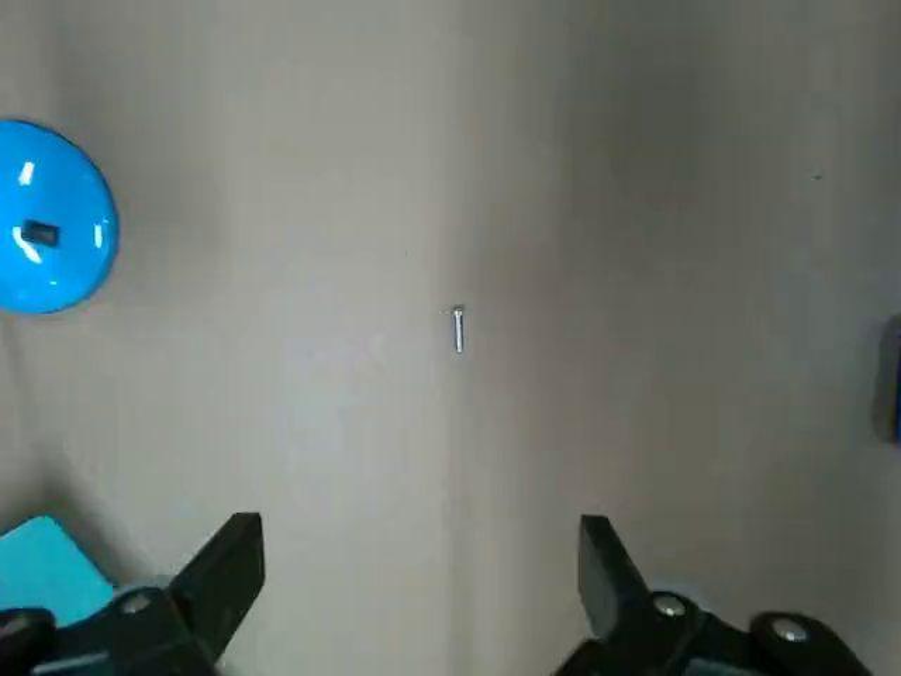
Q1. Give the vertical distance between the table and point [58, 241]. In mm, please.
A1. 17mm

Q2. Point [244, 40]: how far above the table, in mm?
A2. 0mm

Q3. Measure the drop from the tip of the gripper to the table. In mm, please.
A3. 276mm

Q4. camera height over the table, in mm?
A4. 419mm

